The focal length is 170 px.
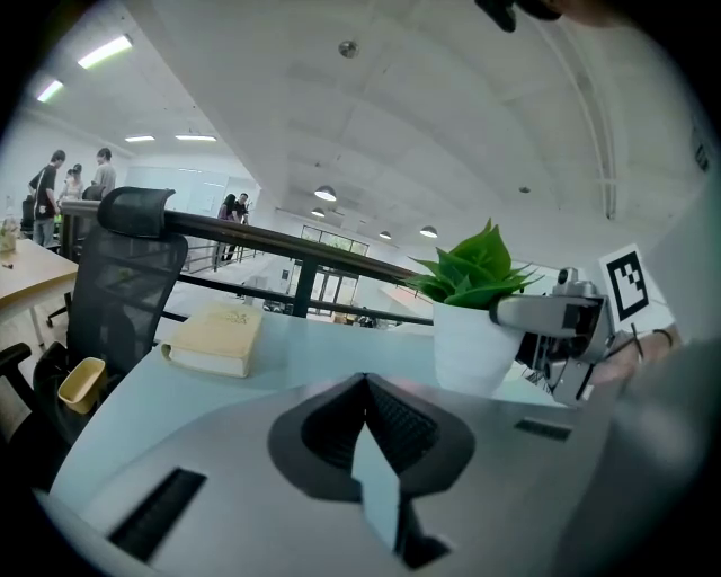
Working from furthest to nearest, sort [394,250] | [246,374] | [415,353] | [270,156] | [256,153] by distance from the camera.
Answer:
1. [394,250]
2. [270,156]
3. [256,153]
4. [415,353]
5. [246,374]

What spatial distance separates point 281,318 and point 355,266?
330mm

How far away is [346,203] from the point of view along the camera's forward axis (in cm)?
608.1

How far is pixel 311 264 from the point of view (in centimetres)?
60.4

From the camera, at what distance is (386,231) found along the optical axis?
6866 mm

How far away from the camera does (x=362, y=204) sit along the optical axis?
617.2cm

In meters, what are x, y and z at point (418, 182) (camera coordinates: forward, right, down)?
(4.001, 1.571, -2.933)

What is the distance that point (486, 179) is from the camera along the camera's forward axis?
113.89 inches

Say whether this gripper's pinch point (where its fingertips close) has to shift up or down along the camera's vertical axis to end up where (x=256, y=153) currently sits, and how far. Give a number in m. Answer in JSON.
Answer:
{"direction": "up", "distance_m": 2.659}

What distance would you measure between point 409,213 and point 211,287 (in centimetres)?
658.6

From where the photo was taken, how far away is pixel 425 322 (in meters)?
0.90

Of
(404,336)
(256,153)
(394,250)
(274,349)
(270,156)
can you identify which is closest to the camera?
(274,349)

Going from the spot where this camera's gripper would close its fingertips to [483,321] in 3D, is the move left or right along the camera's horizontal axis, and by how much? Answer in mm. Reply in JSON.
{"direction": "right", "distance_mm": 95}

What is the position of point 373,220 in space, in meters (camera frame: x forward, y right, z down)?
(6.564, 0.531, -2.842)

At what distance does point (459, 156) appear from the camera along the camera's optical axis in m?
2.62

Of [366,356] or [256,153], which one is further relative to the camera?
[256,153]

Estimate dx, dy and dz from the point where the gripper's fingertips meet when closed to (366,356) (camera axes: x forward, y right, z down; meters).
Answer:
(0.342, 0.010, 0.130)

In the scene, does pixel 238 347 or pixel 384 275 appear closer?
pixel 238 347

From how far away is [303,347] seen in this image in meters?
0.40

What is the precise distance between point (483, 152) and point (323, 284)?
753.5 centimetres

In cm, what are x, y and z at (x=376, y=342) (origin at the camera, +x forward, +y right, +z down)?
(56.2, 5.6, 17.6)

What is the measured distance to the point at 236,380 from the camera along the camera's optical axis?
0.755 ft

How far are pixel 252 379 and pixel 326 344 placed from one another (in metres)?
0.22

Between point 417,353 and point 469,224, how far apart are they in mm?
5508

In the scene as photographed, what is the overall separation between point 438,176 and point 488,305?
15.594 feet

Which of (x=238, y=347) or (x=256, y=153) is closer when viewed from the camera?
(x=238, y=347)

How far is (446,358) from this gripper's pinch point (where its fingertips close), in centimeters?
9.3
